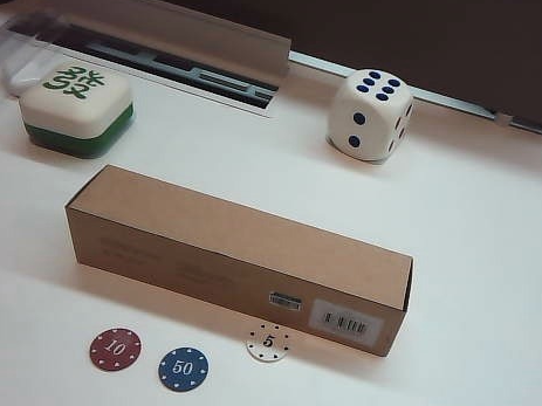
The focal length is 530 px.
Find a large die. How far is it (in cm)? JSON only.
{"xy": [370, 115], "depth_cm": 61.8}
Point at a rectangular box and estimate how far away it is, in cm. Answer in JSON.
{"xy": [234, 256], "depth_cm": 43.5}
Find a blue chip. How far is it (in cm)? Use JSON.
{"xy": [183, 369], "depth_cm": 43.0}
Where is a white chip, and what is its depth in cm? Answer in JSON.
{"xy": [268, 342], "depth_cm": 46.2}
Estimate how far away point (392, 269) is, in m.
0.455
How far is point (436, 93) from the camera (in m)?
0.765
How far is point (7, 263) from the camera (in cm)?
47.2
